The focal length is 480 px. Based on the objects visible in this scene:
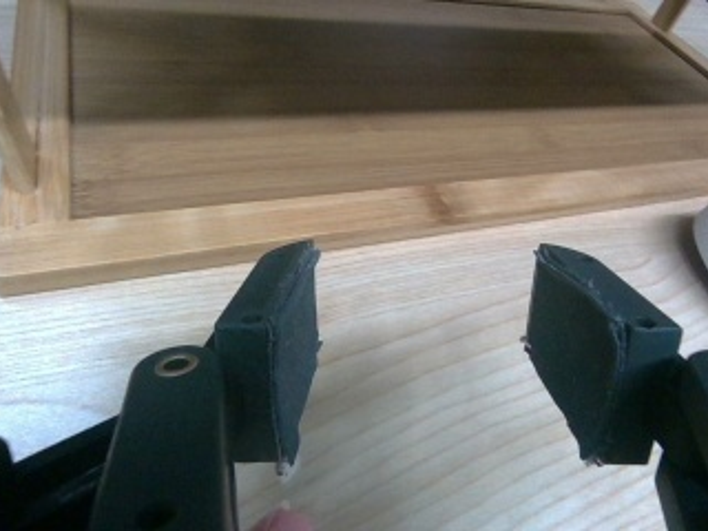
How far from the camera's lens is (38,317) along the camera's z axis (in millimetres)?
146

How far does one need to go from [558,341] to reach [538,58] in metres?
0.28

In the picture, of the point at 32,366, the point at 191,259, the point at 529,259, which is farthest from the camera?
the point at 529,259

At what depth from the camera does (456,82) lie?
0.895 feet

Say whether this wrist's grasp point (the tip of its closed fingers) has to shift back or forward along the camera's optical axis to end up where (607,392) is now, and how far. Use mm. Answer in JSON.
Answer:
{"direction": "back", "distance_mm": 37}

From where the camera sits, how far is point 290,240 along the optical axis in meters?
0.17

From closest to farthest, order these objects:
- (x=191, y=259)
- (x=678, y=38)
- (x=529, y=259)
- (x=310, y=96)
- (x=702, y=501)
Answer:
1. (x=702, y=501)
2. (x=191, y=259)
3. (x=529, y=259)
4. (x=310, y=96)
5. (x=678, y=38)

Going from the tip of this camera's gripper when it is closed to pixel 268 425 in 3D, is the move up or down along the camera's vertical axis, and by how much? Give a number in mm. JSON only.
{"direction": "down", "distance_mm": 19}

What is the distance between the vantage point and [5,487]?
5.8 centimetres

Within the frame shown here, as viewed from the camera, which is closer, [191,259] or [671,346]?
[671,346]

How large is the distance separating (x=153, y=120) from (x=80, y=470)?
6.62 inches

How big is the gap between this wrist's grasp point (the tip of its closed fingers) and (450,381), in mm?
56

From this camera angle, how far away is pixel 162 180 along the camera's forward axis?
0.600ft

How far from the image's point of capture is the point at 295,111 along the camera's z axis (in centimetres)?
22.6

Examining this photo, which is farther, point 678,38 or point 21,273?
point 678,38

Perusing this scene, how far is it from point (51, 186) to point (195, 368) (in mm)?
131

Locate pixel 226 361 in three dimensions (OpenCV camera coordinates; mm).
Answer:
(-19, 15, 75)

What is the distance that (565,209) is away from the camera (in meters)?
0.22

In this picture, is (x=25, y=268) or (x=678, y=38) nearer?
(x=25, y=268)

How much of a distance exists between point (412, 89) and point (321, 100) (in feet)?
0.18

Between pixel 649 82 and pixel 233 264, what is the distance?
321mm

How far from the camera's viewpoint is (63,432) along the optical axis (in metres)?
0.13

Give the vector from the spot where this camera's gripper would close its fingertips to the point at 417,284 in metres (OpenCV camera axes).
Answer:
(0.007, 0.001, 0.067)

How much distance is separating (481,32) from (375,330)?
0.845 feet

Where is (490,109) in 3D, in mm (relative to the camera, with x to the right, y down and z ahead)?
(76, -87, 262)

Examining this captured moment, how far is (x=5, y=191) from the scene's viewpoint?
0.16 metres

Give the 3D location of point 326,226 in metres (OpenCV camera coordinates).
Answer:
(-0.010, -0.014, 0.177)
